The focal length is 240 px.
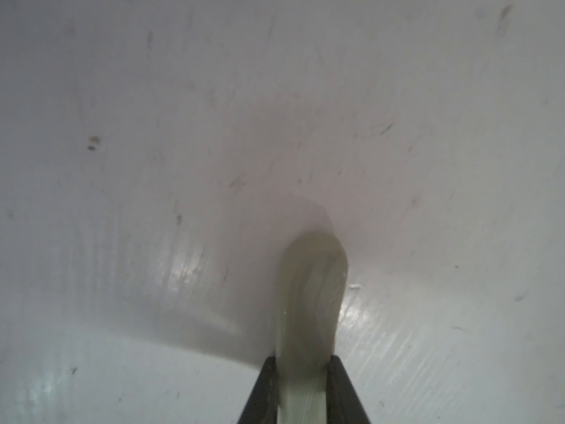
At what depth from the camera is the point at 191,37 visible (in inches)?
2.31

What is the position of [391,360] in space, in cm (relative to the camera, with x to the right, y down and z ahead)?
(4.6, 5.9, 9.9)

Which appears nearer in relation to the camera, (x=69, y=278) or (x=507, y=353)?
(x=69, y=278)

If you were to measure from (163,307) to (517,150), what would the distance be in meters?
0.125

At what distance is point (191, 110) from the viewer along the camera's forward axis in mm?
63

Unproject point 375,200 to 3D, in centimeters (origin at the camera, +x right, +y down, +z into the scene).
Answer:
(3.0, -0.3, 7.6)

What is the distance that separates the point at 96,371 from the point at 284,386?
6.9 centimetres

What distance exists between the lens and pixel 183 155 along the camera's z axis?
66 millimetres

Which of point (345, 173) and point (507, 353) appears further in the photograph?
point (507, 353)

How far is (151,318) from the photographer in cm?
8.0

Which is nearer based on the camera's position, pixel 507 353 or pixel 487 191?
pixel 487 191

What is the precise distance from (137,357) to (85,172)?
0.206 ft

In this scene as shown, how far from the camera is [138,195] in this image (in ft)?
0.222

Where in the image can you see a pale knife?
(312, 293)

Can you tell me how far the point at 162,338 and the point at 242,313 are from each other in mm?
30

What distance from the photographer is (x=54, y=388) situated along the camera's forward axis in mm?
85

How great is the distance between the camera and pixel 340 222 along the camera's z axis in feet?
0.252

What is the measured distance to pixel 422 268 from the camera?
0.086 meters

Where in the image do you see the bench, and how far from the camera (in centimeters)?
[114,184], 6.6 centimeters
